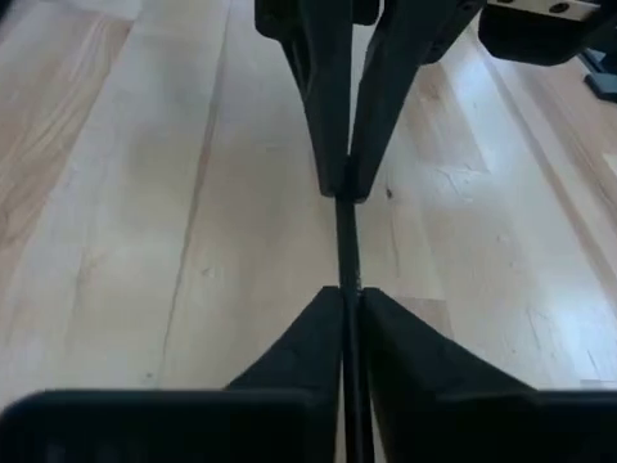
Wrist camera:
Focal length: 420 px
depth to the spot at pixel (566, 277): 170 mm
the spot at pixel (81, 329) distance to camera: 115 mm
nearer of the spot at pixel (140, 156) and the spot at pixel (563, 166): the spot at pixel (140, 156)
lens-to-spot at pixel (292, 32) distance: 132 mm
